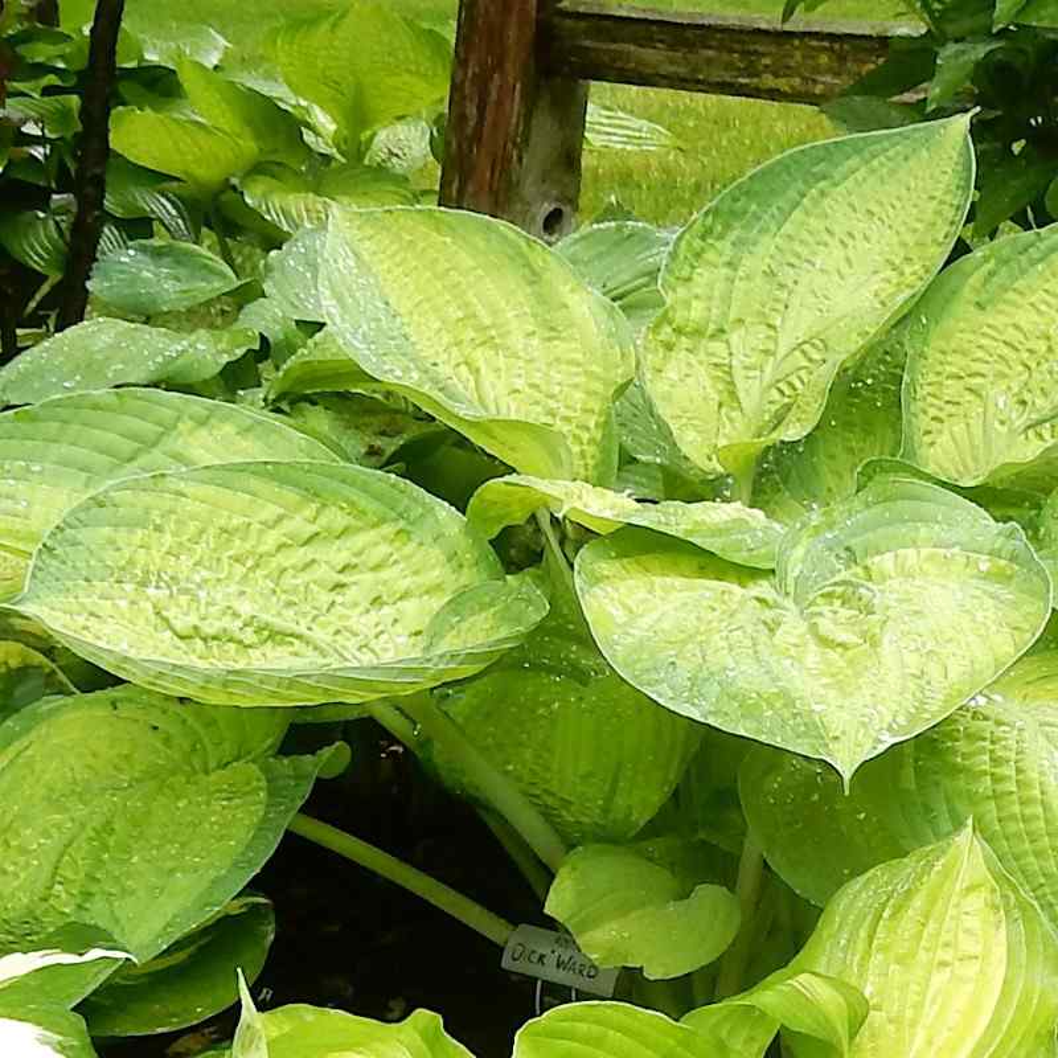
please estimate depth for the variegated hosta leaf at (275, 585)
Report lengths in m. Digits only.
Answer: 1.19
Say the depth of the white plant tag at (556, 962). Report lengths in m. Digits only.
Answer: 1.33
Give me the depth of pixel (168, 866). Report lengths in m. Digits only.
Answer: 1.22
